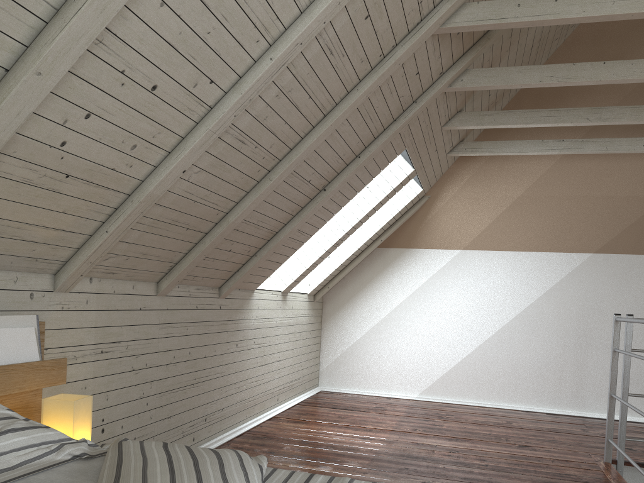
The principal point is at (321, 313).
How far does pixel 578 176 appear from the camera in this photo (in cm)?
405

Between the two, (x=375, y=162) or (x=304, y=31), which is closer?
(x=304, y=31)

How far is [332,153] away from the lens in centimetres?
250

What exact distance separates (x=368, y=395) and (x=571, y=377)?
5.43ft

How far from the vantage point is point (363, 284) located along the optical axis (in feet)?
16.0

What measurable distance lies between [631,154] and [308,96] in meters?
2.94

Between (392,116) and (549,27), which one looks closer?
(392,116)

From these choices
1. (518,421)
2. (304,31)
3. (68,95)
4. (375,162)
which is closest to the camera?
(68,95)

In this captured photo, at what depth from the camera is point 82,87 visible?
125cm

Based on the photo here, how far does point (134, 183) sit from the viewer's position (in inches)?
66.0

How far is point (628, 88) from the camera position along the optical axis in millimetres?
3627

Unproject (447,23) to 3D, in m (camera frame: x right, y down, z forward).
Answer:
(0.48, -1.10, 2.10)

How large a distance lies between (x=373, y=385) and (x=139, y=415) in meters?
2.84

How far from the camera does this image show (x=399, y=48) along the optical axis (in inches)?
82.0

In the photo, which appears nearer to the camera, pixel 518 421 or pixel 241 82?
pixel 241 82

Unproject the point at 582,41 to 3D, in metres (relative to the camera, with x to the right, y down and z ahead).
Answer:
(1.66, -1.74, 3.53)

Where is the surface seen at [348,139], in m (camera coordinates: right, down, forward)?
(0.12, -0.78, 2.50)

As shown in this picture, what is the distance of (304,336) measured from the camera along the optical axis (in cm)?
447

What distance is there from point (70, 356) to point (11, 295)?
328 millimetres

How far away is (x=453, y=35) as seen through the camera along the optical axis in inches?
92.6

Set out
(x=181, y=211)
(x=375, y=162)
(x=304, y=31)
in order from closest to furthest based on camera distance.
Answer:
(x=304, y=31)
(x=181, y=211)
(x=375, y=162)

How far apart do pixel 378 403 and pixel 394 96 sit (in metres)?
2.63

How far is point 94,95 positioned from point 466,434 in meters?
2.98
